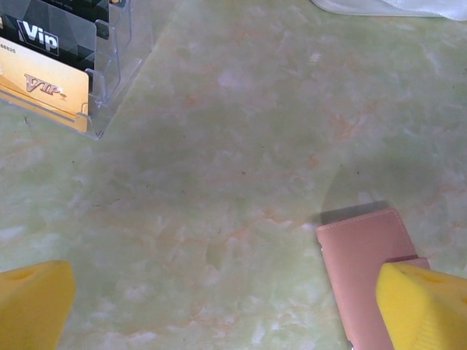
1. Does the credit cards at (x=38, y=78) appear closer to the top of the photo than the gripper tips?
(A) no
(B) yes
B
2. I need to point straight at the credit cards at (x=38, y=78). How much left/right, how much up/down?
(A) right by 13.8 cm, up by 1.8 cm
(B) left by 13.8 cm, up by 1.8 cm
B
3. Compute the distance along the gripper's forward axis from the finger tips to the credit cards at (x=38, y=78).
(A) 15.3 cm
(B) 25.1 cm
A
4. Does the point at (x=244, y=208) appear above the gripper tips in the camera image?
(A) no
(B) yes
B
